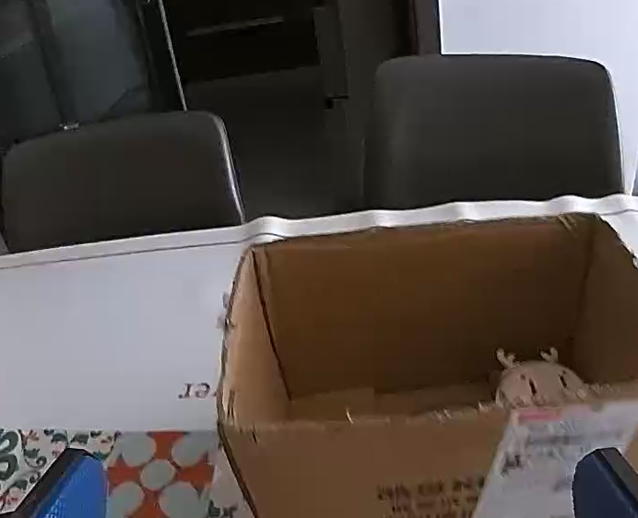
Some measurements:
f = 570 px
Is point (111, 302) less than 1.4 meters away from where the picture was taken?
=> Yes.
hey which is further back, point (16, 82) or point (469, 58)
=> point (16, 82)
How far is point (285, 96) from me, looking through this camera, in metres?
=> 3.08
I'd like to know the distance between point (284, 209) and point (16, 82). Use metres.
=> 1.06
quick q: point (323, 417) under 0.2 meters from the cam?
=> No.
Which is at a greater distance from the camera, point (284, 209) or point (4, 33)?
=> point (284, 209)
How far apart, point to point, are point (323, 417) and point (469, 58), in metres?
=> 0.58
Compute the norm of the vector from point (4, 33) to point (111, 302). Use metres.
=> 1.32
